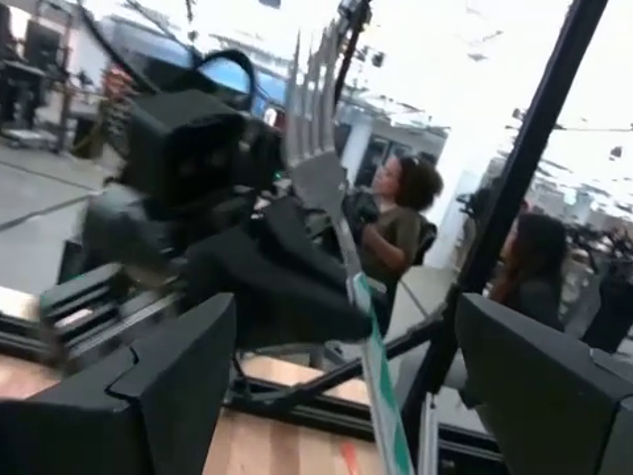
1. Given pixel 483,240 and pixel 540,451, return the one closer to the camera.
pixel 540,451
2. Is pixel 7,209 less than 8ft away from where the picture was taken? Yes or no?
no
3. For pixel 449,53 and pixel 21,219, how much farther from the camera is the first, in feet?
4.2ft
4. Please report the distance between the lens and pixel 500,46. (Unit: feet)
15.2ft
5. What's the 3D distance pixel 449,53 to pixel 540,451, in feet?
17.3ft
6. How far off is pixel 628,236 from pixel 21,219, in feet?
18.5ft
